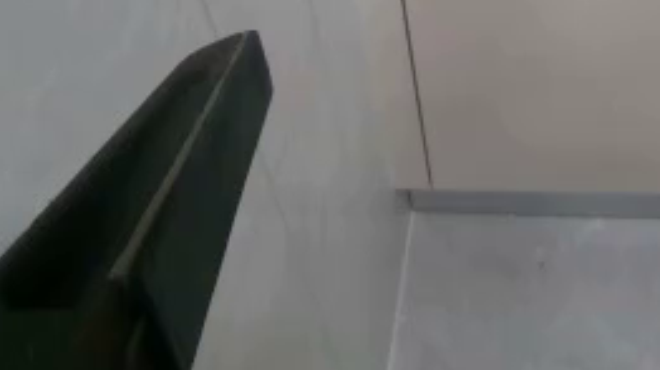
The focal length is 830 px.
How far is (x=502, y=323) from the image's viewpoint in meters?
0.751

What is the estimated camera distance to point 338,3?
1.860 feet

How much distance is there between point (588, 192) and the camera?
0.798 m

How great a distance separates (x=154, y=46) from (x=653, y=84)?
0.431m

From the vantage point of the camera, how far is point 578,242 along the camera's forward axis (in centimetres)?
77.6

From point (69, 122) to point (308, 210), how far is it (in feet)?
0.815

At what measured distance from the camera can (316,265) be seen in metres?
0.536

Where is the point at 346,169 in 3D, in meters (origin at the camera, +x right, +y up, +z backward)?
(0.014, 0.011, -0.609)

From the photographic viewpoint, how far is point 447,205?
2.653ft

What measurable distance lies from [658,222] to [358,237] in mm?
322

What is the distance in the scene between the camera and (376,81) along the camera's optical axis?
68.6cm

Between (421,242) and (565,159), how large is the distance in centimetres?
17.5

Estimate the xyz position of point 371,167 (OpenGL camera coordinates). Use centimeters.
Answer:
(3.6, 1.5, -68.1)

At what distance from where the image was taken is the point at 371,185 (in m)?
0.680

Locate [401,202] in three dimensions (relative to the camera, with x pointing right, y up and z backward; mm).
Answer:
(71, -17, -796)

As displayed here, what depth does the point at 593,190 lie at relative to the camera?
28.94 inches
